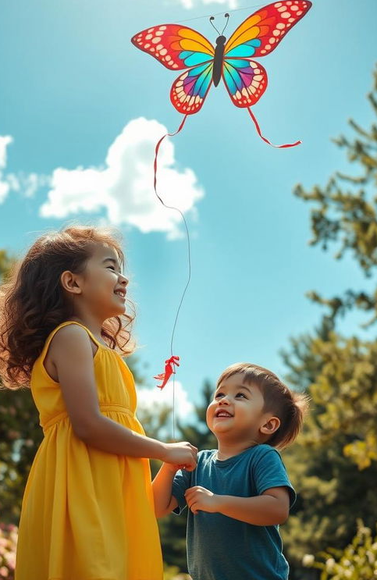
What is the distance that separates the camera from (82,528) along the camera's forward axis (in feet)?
6.94

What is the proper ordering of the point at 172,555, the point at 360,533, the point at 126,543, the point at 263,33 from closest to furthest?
the point at 126,543, the point at 263,33, the point at 360,533, the point at 172,555

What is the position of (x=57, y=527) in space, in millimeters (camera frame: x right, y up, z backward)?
(-403, -728, -2127)

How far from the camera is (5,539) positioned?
978 centimetres

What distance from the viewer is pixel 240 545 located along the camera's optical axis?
2.47 metres

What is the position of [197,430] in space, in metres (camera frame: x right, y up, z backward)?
(0.44, -6.69, -33.06)

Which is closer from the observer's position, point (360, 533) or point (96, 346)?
point (96, 346)

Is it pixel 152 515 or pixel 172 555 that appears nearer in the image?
pixel 152 515

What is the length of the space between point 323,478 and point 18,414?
19.0 meters

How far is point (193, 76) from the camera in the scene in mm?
3186

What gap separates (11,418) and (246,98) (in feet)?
45.0

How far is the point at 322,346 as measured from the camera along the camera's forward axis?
46.4ft

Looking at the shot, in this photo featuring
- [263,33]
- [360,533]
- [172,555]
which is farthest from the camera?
[172,555]

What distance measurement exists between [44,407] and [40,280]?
1.60ft

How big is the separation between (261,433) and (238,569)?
1.60ft

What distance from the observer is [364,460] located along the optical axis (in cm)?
1369

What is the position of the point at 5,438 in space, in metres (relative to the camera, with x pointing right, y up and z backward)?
(-4.47, -3.61, -16.72)

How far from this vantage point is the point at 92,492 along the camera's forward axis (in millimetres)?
2197

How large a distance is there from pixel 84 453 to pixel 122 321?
0.88m

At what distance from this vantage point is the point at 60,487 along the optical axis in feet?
7.23

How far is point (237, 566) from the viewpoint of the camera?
8.02 ft

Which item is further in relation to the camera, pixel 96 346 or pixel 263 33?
pixel 263 33

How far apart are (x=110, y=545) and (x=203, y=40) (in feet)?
7.26
